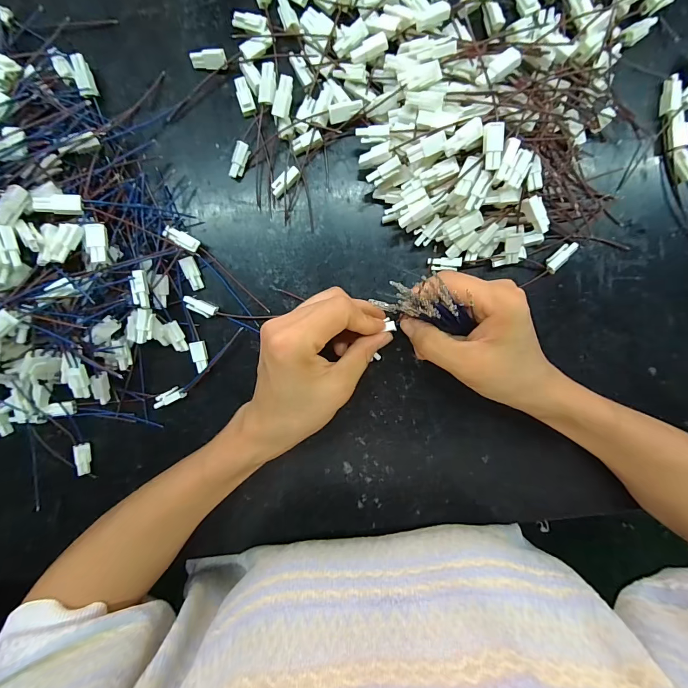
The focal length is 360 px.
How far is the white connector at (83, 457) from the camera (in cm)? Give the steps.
Opposite edges: (81, 443), (85, 475)
Physical span ≈ 2.7 cm
Span in the image = √((85 - 81)² + (475 - 443)²) = 32 px
Distance from the camera = focal length · physical span / span in the image = 360 · 2.7 / 32 = 30.4 cm
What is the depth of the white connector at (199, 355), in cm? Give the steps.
Opposite edges: (193, 342), (200, 373)
Physical span ≈ 2.6 cm
Span in the image = √((200 - 193)² + (373 - 342)²) = 32 px
Distance from the camera = focal length · physical span / span in the image = 360 · 2.6 / 32 = 29.2 cm
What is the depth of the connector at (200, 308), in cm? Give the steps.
Opposite edges: (182, 299), (217, 313)
Physical span ≈ 2.9 cm
Span in the image = √((217 - 182)² + (313 - 299)²) = 38 px
Distance from the camera = focal length · physical span / span in the image = 360 · 2.9 / 38 = 27.5 cm
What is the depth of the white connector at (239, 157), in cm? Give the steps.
Opposite edges: (245, 142), (234, 179)
Physical span ≈ 2.9 cm
Span in the image = √((245 - 234)² + (179 - 142)²) = 39 px
Distance from the camera = focal length · physical span / span in the image = 360 · 2.9 / 39 = 26.8 cm
